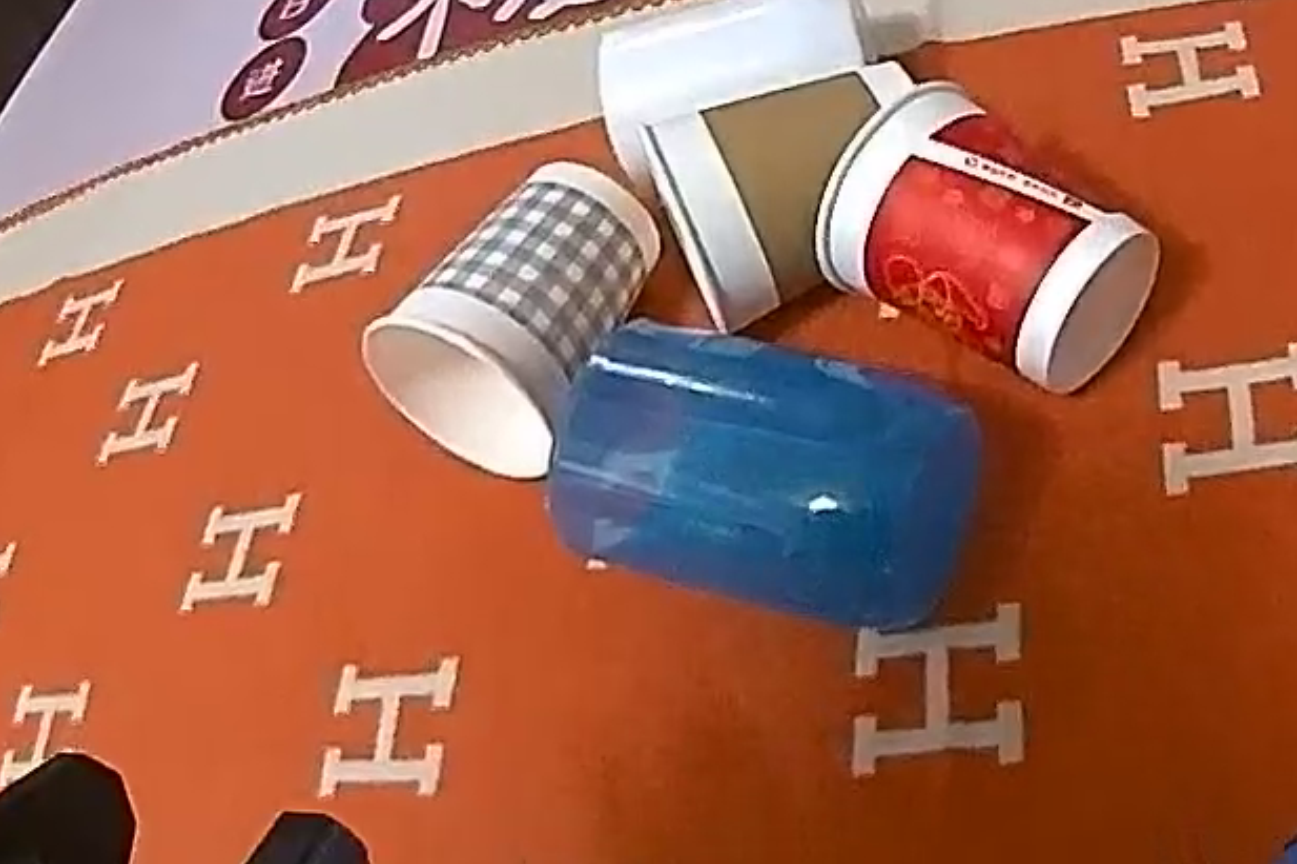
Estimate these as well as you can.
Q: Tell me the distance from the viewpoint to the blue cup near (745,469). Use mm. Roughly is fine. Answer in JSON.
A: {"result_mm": 334}
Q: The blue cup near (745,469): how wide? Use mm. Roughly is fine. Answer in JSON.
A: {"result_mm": 67}
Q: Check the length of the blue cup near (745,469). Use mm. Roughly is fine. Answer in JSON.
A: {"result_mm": 114}
